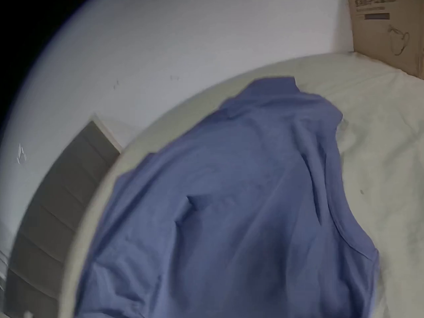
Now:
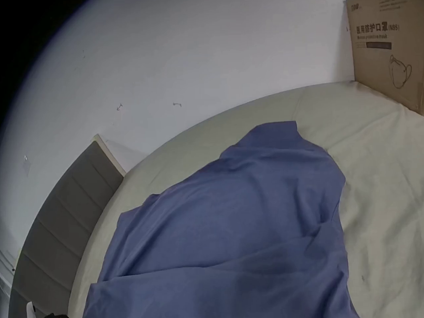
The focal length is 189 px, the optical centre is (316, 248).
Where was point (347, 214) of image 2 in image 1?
[344, 142]
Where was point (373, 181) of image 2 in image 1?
[370, 119]
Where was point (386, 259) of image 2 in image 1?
[385, 176]
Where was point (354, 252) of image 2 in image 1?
[351, 170]
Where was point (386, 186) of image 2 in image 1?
[383, 123]
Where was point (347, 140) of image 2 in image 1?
[344, 90]
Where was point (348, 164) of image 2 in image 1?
[345, 107]
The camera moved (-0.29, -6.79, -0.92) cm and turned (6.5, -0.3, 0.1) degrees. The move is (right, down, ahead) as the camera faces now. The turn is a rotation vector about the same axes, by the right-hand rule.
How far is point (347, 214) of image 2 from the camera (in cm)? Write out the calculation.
Same point in image 1: (344, 142)
Lens distortion: too large to triangulate
Estimated depth ≈ 24.1 cm
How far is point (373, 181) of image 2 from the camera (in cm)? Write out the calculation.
Same point in image 1: (370, 119)
Lens distortion: too large to triangulate
Estimated depth ≈ 26.8 cm
